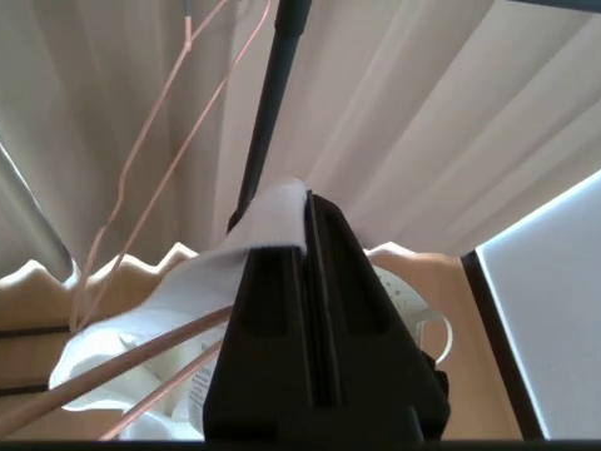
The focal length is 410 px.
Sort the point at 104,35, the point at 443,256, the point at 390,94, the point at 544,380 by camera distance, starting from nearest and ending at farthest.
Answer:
the point at 104,35, the point at 390,94, the point at 544,380, the point at 443,256

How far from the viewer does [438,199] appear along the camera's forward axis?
115.8cm

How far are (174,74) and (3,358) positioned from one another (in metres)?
1.010

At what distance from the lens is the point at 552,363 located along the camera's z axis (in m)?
1.297

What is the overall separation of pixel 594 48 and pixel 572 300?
81.8 centimetres

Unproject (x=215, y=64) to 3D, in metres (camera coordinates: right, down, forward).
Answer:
(-0.137, -0.258, 0.633)

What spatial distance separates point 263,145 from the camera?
0.399 meters

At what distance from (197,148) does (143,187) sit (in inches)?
8.64

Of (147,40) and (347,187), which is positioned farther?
(347,187)

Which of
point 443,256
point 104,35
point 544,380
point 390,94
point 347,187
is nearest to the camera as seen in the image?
point 104,35

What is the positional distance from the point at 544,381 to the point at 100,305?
1433mm

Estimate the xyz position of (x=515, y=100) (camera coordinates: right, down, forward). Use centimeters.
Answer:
(40.0, -23.4, 78.4)

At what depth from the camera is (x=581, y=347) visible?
120.4 centimetres

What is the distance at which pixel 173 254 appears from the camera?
1.333m

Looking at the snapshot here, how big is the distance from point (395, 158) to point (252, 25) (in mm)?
480

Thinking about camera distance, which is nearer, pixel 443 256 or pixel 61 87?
pixel 61 87

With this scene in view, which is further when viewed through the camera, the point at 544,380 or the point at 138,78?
the point at 544,380

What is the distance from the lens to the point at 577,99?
2.626 feet

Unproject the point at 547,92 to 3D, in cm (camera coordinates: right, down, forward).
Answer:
(44.8, -24.3, 76.5)

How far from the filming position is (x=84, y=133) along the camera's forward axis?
759mm

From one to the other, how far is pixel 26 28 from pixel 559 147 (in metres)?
1.075

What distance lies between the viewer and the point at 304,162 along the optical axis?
909 mm

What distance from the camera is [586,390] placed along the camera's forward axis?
3.900 feet
